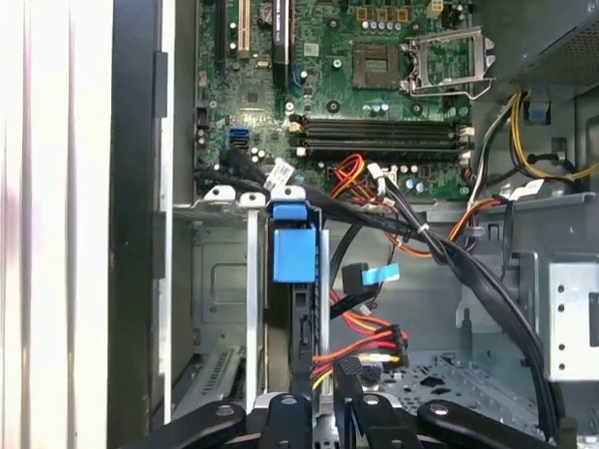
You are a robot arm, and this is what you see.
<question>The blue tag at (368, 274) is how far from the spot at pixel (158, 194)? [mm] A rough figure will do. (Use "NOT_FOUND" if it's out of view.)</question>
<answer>105 millimetres</answer>
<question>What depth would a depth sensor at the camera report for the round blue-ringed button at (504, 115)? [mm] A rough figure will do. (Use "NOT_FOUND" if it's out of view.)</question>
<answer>NOT_FOUND</answer>
